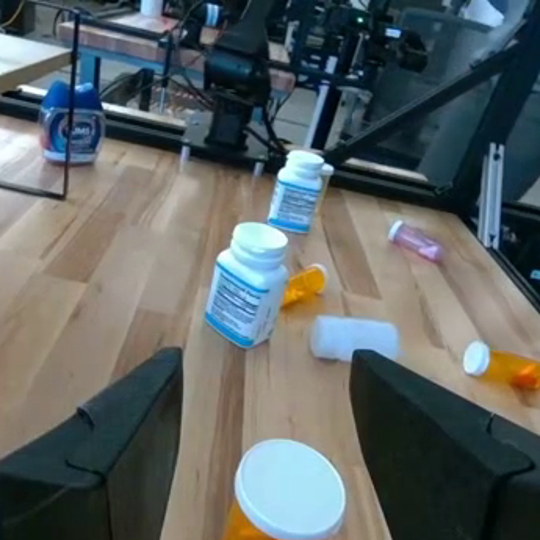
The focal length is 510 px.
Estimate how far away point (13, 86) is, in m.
0.35
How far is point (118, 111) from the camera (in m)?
0.79
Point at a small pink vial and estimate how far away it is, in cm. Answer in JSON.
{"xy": [406, 235], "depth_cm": 61.4}
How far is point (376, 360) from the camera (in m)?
0.10
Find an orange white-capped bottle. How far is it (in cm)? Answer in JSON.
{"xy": [500, 367], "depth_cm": 40.8}
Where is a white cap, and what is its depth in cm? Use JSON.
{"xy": [287, 479], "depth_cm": 20.5}
